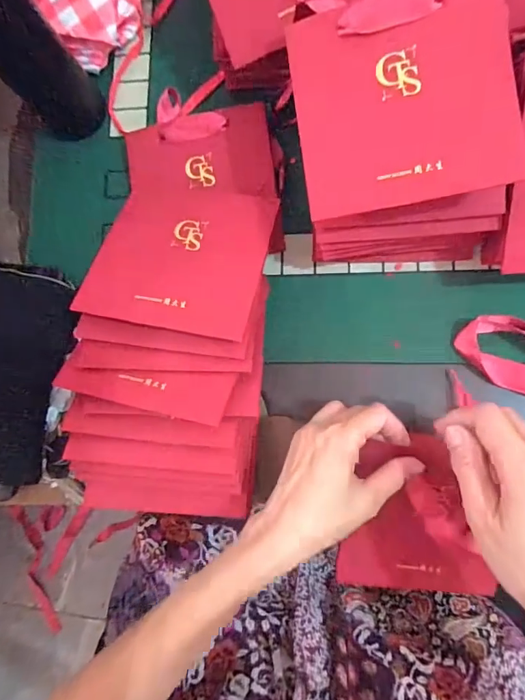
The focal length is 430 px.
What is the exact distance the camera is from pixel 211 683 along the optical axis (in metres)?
0.387

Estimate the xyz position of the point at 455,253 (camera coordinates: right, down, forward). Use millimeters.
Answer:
(170, -86, 378)

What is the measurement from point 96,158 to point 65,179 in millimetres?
37

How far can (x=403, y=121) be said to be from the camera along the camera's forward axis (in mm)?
290

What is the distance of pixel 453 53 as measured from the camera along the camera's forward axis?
278mm

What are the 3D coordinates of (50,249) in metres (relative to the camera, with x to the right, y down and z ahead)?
(-0.218, -0.104, 0.451)

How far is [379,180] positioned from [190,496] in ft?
0.959

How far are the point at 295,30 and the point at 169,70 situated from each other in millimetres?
212

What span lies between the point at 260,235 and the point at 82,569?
830mm

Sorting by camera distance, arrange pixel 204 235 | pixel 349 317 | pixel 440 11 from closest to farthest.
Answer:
pixel 440 11 < pixel 204 235 < pixel 349 317

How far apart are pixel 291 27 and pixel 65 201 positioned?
27.4cm

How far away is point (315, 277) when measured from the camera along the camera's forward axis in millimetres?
404

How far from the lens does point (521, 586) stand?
24.1 centimetres

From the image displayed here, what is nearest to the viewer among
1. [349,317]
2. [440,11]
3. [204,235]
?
[440,11]

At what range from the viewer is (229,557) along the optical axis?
0.994ft

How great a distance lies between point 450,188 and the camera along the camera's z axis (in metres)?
0.285

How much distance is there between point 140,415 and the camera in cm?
34.7

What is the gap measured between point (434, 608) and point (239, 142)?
48.6 cm

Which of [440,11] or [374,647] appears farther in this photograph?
[374,647]

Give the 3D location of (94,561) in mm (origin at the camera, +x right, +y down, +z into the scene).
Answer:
(-343, 432, 893)

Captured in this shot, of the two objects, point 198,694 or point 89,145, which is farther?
point 89,145

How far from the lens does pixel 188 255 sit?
359 mm

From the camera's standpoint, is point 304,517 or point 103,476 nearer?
point 304,517
